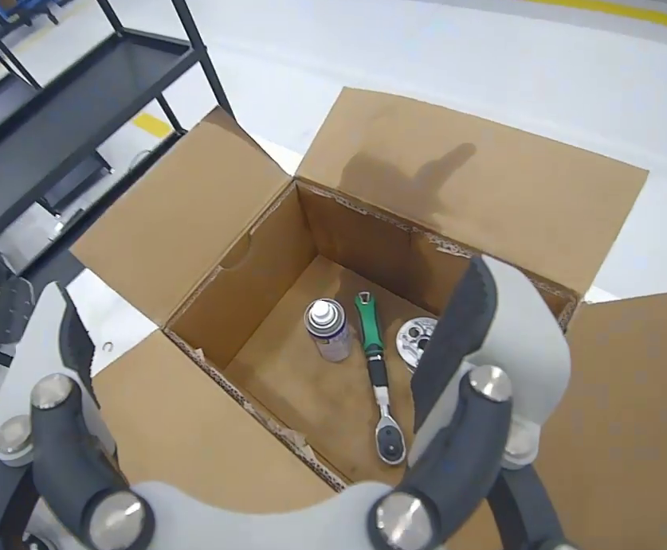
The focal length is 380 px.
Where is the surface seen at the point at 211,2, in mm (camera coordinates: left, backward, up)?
(859, -2455, 1920)

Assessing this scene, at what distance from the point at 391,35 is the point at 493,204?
1.888m

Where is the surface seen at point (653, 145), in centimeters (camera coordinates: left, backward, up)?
(-106.7, -133.5, 42.5)

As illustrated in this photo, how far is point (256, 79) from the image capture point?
1.878 m

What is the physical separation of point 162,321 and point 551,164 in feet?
1.290

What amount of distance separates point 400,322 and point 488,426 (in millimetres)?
427

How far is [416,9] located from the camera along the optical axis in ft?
6.389

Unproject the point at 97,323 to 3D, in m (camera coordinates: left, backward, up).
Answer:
(0.384, -0.585, -0.087)

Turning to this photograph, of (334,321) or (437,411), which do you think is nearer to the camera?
(437,411)

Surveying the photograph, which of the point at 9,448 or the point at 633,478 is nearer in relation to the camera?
the point at 9,448

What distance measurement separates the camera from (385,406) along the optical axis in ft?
1.440

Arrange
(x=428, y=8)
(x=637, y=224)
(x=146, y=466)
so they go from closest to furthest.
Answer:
(x=146, y=466), (x=637, y=224), (x=428, y=8)

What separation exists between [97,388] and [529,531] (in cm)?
35.2

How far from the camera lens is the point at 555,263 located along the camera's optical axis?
339 millimetres

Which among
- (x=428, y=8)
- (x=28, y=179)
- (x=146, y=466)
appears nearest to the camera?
(x=146, y=466)

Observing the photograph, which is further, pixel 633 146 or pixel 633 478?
pixel 633 146

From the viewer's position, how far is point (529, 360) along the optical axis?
0.088 m

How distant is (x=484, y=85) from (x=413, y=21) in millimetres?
628

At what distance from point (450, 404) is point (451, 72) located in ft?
6.169

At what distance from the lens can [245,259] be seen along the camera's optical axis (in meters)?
0.435

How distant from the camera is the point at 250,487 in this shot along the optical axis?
0.286m

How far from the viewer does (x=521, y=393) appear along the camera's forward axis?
8.8 cm

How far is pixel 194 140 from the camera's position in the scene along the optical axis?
1.284ft
